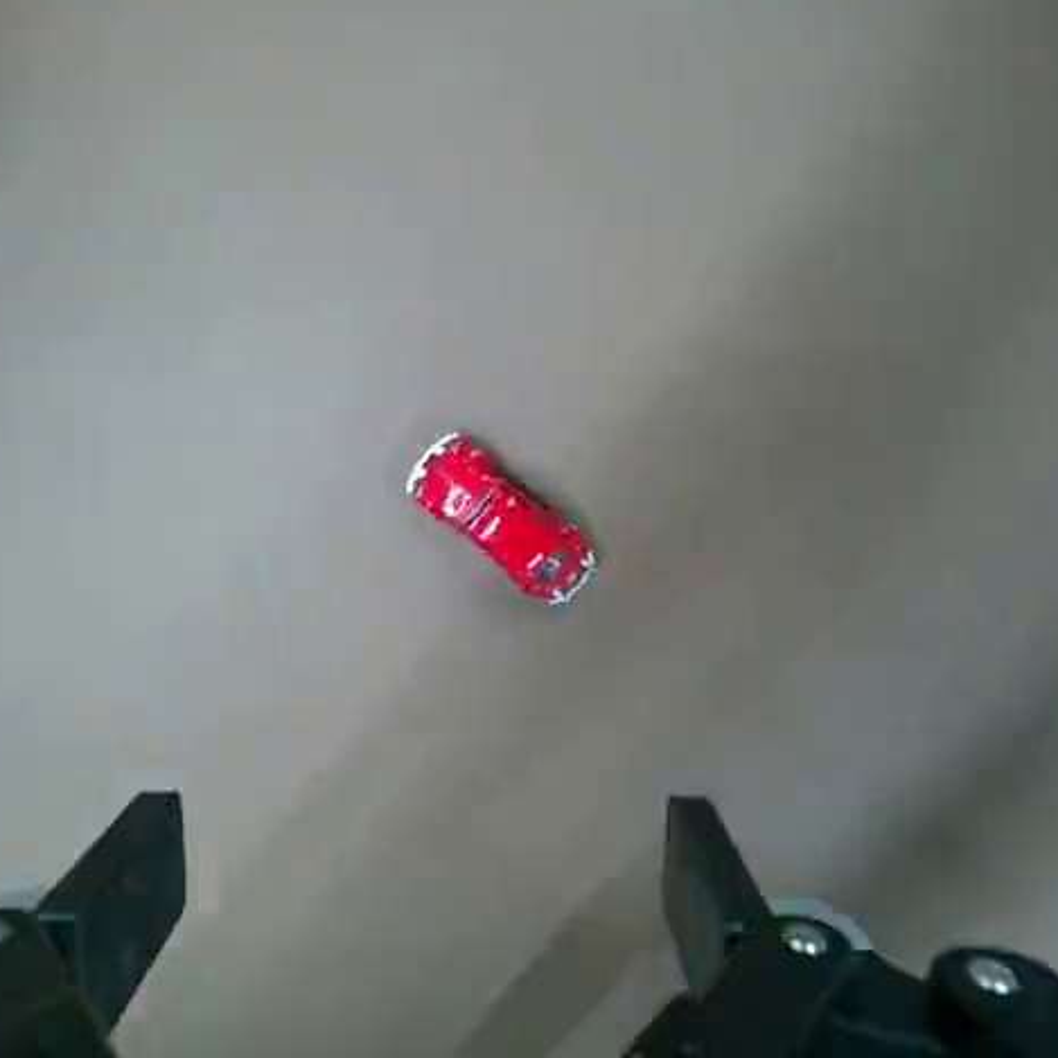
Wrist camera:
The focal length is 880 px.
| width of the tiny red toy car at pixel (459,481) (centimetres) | 3.9 |
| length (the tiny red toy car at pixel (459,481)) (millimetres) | 118 |
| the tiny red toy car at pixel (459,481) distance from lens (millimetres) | 485 |
